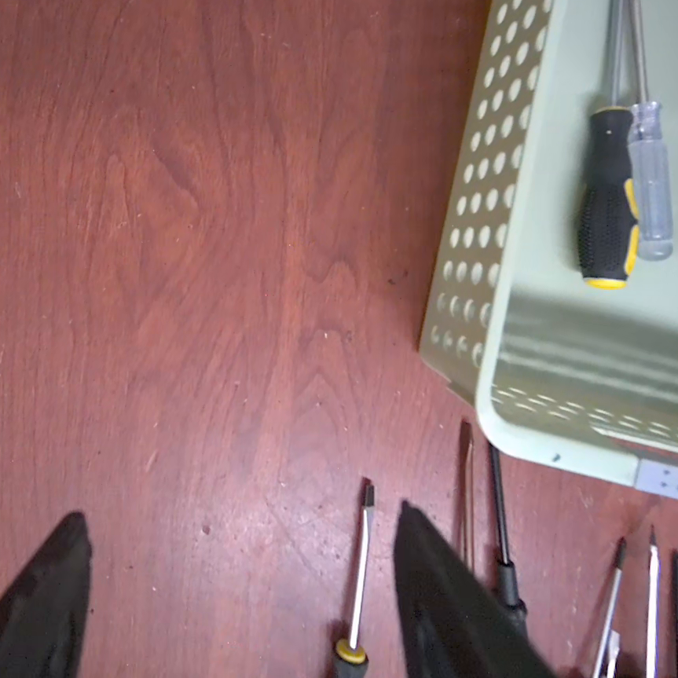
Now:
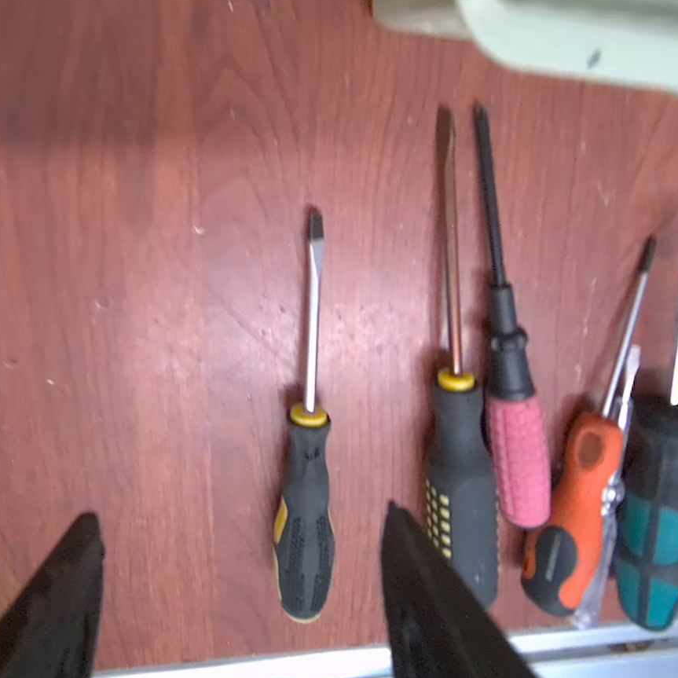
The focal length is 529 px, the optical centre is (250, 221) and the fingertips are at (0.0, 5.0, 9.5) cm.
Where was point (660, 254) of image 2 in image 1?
[631, 555]
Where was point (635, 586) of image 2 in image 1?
out of view
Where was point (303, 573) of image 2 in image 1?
out of view
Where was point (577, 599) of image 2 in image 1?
out of view
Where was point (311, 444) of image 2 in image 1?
out of view
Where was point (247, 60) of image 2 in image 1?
[332, 371]
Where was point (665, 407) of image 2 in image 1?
out of view
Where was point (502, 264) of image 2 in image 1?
[507, 545]
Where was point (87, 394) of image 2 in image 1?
[179, 603]
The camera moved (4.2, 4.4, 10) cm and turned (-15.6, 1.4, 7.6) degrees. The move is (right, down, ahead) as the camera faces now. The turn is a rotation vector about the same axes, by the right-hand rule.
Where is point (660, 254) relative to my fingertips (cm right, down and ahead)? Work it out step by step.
In image 1: (631, 555)
Lens distortion: small, but non-square pixels can throw off triangulation
Depth ≈ 21.9 cm
Right of the camera = (x − centre x) × depth ÷ focal length = (660 − 250) × 21.9 ÷ 529 = 17.0 cm
Down from the camera = (y − centre y) × depth ÷ focal length = (254 − 221) × 21.9 ÷ 529 = 1.4 cm
Offset = (right, down, depth) − fingertips = (17.0, 1.4, 21.9) − (0.0, 5.0, 9.5) = (17.0, -3.6, 12.4) cm
Between the fingers? no
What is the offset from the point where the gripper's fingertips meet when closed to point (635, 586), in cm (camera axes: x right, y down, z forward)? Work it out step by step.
In image 1: out of view, so can't triangulate
Depth ≈ 23.0 cm
Right of the camera ≈ 16.9 cm
Down from the camera ≈ 14.9 cm
Offset = (right, down, depth) − fingertips = (16.9, 14.9, 23.0) − (0.0, 5.0, 9.5) = (16.9, 9.9, 13.5) cm
Between the fingers? no
